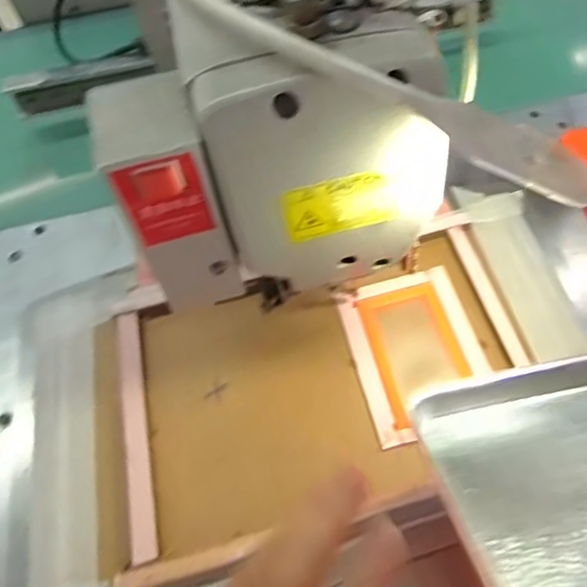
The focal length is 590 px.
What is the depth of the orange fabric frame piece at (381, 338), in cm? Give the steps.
Endpoints: (368, 297), (411, 426)
True span ≈ 10.2 cm
Span in pixels = √((411 − 368)² + (426 − 297)²) = 136 px
Distance = focal length × true span / span in pixels = 590 × 10.2 / 136 = 44.2 cm
